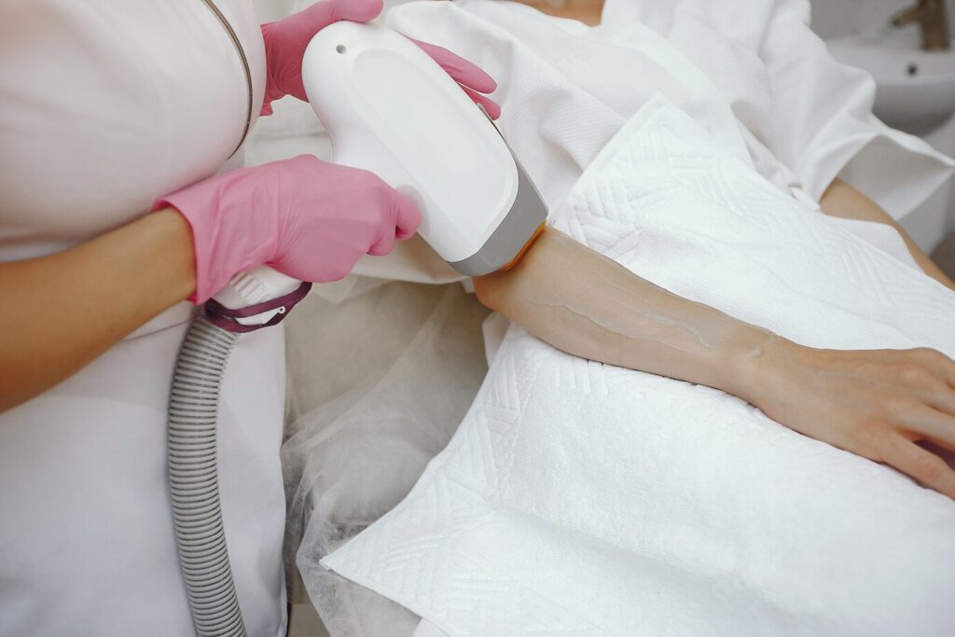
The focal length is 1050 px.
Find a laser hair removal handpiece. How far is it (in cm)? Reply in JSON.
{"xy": [422, 143], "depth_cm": 72.8}
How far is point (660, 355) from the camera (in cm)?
76.4
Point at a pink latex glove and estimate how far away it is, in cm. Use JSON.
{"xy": [290, 220], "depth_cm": 69.7}
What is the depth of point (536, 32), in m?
0.973
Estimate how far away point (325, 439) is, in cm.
88.3
